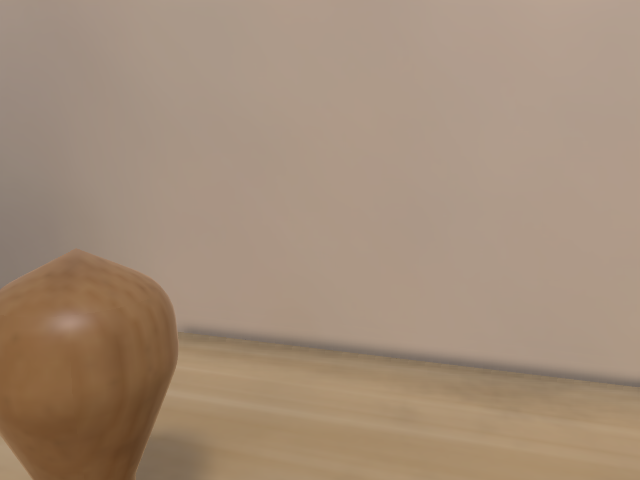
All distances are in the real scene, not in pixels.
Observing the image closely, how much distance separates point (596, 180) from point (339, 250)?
118 mm

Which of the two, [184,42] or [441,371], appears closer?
[441,371]

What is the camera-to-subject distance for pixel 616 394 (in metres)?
0.20

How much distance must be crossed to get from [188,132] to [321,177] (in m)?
0.08

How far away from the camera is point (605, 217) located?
0.656 feet

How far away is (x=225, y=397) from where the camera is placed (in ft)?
0.62

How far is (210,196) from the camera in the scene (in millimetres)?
254

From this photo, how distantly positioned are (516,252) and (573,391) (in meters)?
0.06

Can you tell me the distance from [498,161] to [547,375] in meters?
0.10

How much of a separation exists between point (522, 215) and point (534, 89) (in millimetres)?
54

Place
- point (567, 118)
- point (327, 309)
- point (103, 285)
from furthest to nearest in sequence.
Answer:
point (327, 309)
point (567, 118)
point (103, 285)

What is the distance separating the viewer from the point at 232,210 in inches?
9.89

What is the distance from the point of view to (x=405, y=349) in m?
0.23

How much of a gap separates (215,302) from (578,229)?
0.18 m

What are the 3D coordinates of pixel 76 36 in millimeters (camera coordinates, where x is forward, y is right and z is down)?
(265, -137, -115)

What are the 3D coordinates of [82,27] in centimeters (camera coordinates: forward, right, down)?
(26.3, -13.3, -11.9)

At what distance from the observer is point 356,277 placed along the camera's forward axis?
236 millimetres

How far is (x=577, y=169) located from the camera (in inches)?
7.90

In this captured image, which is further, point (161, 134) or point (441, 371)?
point (161, 134)

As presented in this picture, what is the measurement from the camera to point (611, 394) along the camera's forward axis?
19.5 centimetres

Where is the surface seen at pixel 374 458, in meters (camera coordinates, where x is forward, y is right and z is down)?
(0.151, 0.017, 0.070)

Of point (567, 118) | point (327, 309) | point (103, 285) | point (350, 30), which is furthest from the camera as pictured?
point (327, 309)

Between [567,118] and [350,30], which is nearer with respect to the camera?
[567,118]
